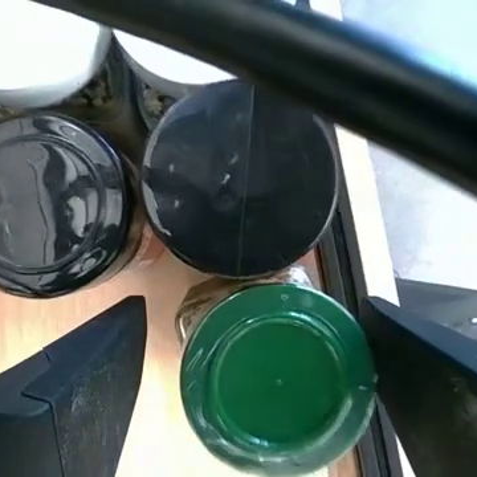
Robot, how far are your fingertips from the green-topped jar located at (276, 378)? 2.2 cm.
